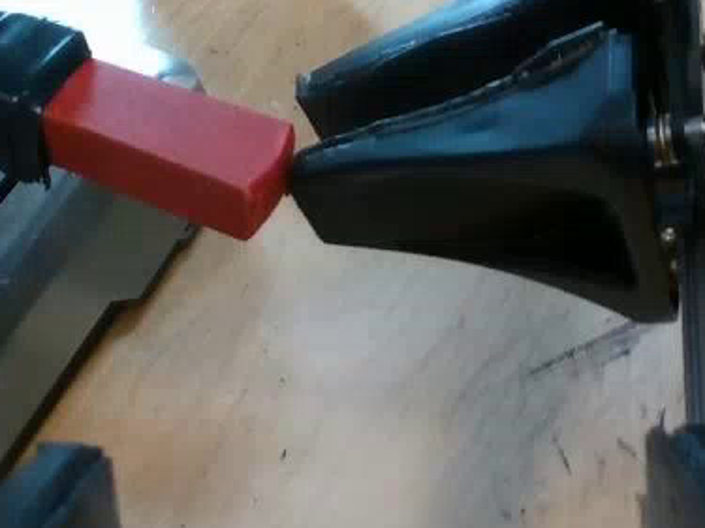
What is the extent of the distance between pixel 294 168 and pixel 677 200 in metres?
0.076

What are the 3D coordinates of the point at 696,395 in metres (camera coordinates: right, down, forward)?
(0.050, 0.019, 0.167)

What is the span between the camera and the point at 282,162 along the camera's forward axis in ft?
0.718

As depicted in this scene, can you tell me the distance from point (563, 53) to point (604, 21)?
0.019 m

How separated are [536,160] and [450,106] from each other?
0.080 feet

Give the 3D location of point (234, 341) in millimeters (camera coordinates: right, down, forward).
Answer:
(-39, 25, 375)

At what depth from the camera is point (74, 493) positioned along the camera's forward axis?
0.103 meters

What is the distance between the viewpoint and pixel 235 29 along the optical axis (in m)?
0.478

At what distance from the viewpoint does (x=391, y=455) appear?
34.8 centimetres

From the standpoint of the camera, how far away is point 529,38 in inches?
8.26

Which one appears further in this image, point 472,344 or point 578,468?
point 472,344

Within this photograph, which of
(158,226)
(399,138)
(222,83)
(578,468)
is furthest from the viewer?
(222,83)

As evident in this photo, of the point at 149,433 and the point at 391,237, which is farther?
the point at 149,433

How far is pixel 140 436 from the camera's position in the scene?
0.353 meters

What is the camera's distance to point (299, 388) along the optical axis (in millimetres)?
364

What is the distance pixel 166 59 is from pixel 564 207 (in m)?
0.224

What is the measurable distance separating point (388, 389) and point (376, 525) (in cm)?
4.7

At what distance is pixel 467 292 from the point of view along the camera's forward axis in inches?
15.30

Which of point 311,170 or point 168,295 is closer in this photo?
point 311,170

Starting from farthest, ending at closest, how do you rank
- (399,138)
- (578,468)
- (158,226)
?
(158,226) > (578,468) > (399,138)

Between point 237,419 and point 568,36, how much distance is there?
200mm

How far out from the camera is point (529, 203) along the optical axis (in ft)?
0.640

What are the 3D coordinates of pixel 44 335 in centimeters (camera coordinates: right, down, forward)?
(-8.8, 2.1, 32.8)
